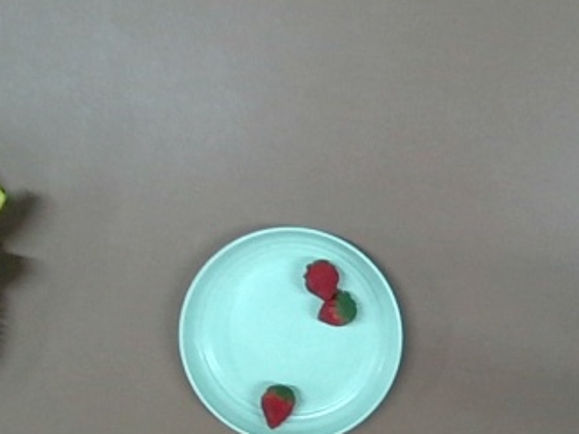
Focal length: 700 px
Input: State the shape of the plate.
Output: Round
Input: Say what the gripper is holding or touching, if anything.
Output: Nothing that can be seen
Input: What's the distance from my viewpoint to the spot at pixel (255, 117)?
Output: 0.634 meters
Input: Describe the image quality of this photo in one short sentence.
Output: The photo is slightly soft and grainy, with dim, fairly even lighting.
